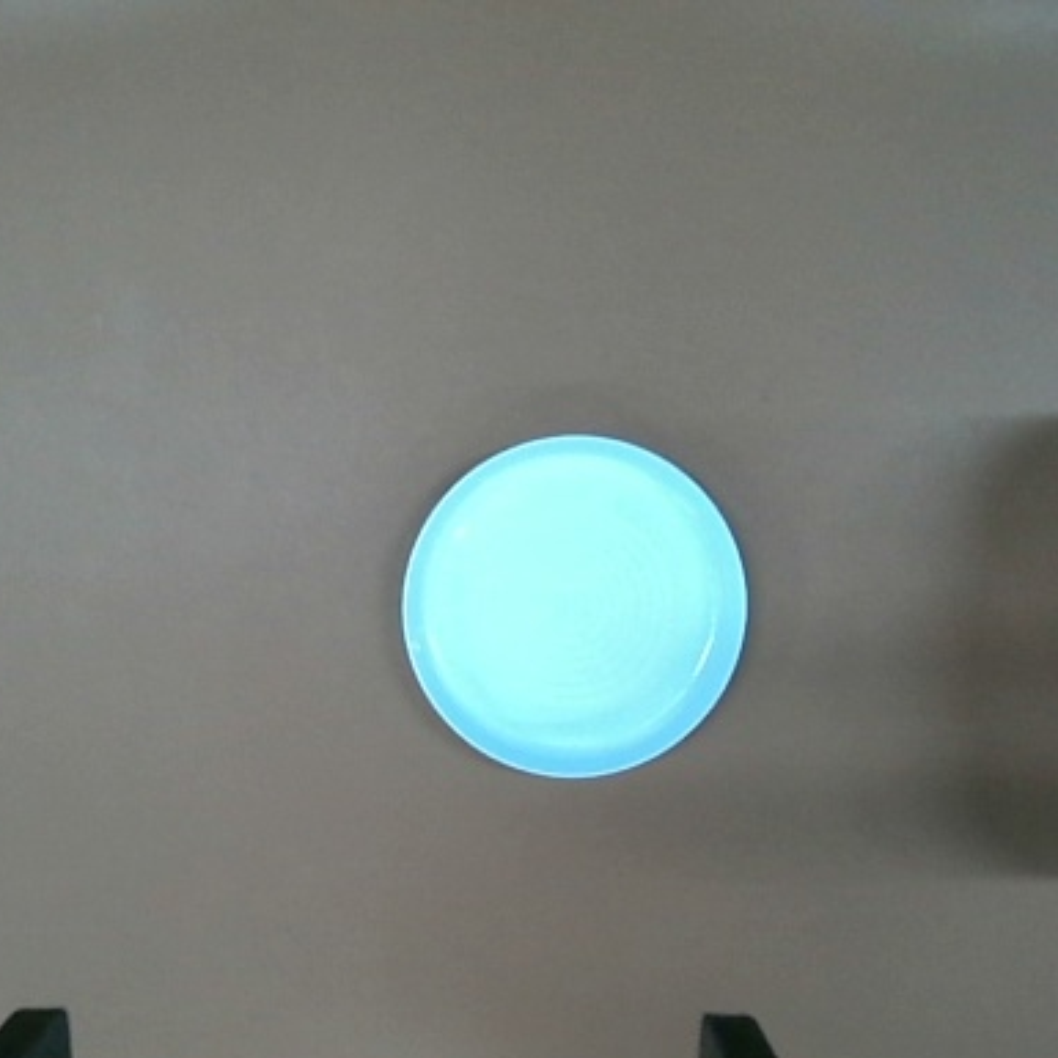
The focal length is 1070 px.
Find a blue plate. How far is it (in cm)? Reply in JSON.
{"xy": [572, 605], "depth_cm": 59.1}
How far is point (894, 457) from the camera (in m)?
0.578
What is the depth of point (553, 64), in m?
0.561
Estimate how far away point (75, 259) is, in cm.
58.6
